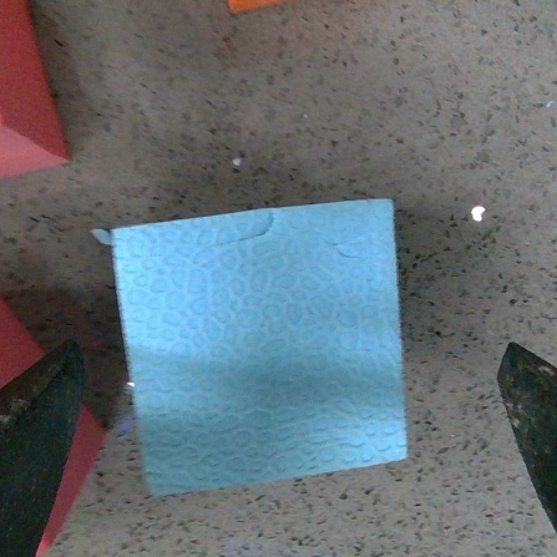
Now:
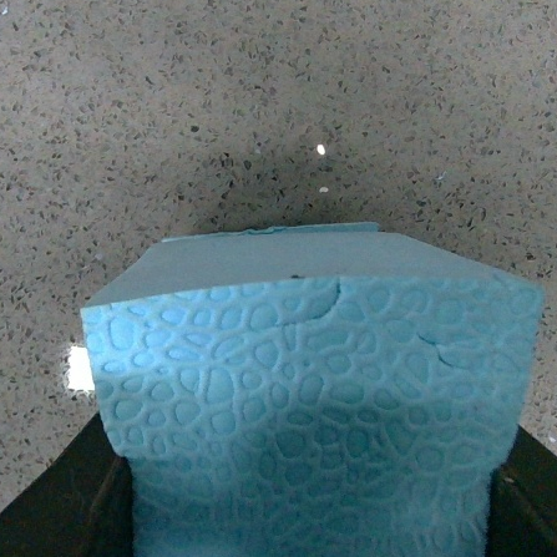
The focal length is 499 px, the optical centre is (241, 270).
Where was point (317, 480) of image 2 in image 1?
moved
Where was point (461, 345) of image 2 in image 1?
moved
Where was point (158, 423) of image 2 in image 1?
moved
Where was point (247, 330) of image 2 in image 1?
moved
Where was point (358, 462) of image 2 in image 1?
moved
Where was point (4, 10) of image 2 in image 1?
[552, 105]
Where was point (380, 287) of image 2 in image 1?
moved
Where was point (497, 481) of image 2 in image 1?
on the gripper
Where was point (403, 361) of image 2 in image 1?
moved
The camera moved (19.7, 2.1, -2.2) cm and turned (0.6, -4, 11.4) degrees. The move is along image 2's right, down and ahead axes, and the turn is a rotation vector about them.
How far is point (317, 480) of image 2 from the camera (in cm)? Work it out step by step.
Same point in image 1: it moved, so can't triangulate
Estimated depth ≈ 6.7 cm
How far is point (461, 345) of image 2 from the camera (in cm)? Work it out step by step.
Same point in image 1: it moved, so can't triangulate
Estimated depth ≈ 6.6 cm
